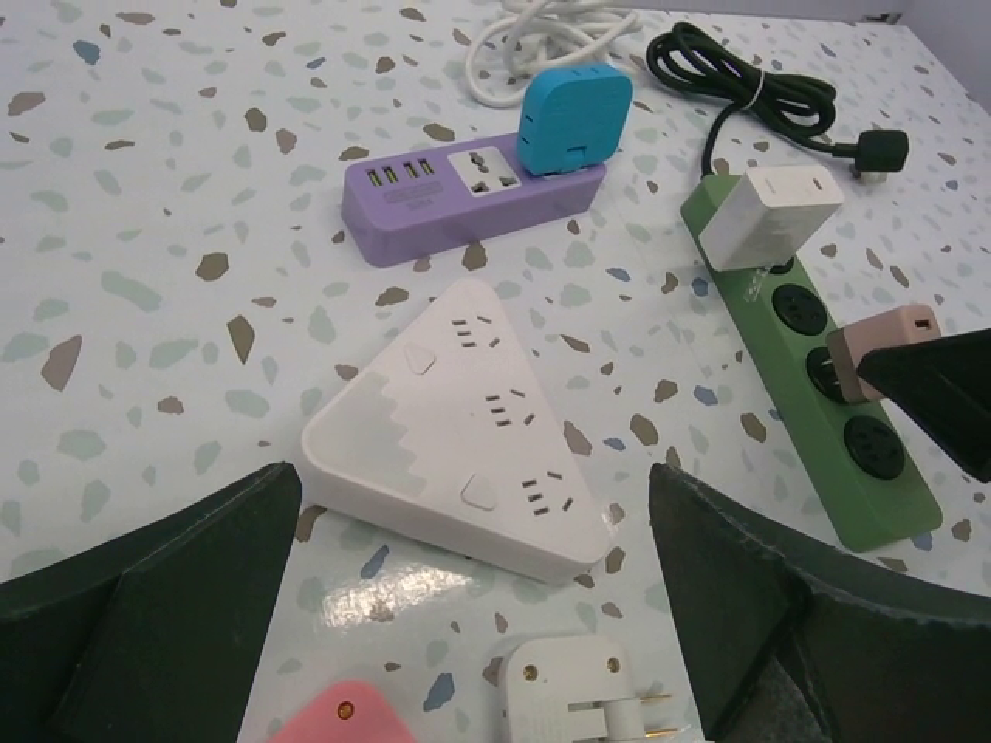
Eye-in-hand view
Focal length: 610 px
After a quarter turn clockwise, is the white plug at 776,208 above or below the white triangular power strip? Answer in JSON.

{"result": "below"}

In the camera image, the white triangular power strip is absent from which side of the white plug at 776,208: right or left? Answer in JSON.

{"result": "right"}

